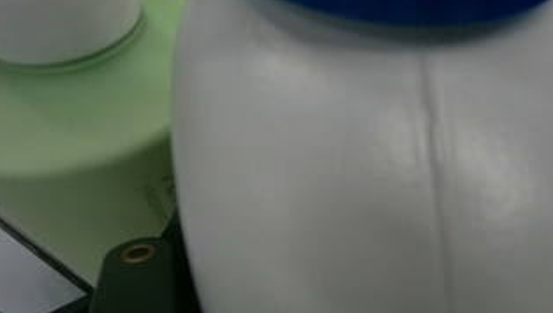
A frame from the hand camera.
Q: Is the spot at pixel x=103, y=88 less than 70 millimeters from the camera?
A: no
Q: Find the distance between the spot at pixel x=76, y=13 and the camera.
A: 85 millimeters
Q: How far does the camera sit from the spot at pixel x=136, y=46?
A: 93 millimeters
Q: i need the depth for the spot at pixel x=129, y=46
A: 97 millimeters
Q: Compute the depth of the spot at pixel x=25, y=65 in camera coordinates.
A: 92 millimeters
Q: please estimate depth for the spot at pixel x=76, y=9
A: 85 millimeters
Q: Let me know the depth of the spot at pixel x=148, y=164.
A: 82 millimeters
